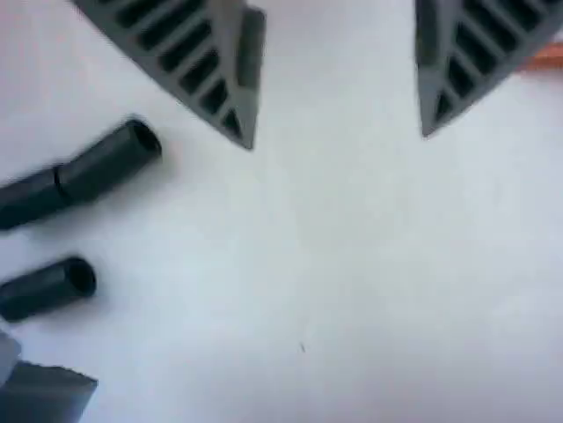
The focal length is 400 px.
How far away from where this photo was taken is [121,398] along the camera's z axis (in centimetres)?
25.0

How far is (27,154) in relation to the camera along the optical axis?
0.245 m

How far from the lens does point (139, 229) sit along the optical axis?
256 mm

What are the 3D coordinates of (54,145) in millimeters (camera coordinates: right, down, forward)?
(-134, -37, 248)

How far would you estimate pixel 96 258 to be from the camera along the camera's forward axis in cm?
25.1

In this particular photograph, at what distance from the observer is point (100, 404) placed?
24.8 centimetres

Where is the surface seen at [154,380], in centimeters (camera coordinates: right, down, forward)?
(-7.4, 11.0, 25.5)

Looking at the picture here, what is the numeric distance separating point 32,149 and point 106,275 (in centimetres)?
8.9

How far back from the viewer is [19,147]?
0.799 feet

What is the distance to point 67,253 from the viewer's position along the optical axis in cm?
24.7

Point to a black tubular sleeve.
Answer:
(110, 161)

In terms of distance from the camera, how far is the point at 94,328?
25.0 cm

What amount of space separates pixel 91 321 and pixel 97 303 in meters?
0.011

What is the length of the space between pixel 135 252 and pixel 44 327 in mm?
69
